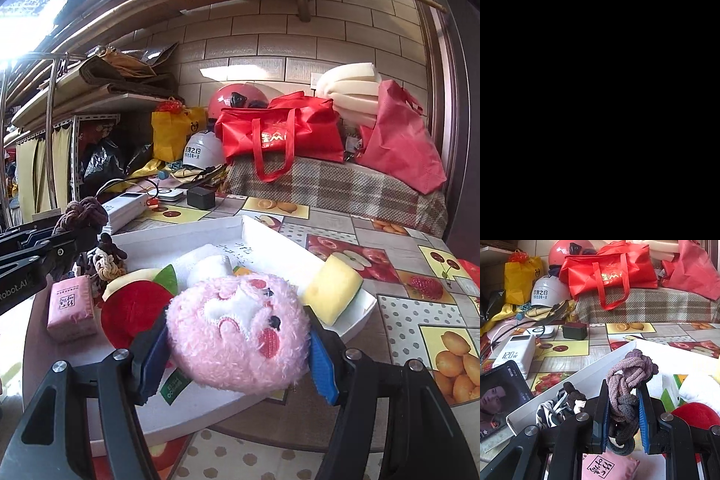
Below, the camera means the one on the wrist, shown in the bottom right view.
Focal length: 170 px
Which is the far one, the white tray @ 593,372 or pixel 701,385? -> the white tray @ 593,372
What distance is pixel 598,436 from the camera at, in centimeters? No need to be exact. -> roughly 7cm
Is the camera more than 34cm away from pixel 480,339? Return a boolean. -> true
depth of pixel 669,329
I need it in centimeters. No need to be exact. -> roughly 52cm
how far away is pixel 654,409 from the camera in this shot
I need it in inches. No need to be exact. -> roughly 3in
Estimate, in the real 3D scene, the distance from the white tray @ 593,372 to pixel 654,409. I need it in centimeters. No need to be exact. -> roughly 18cm
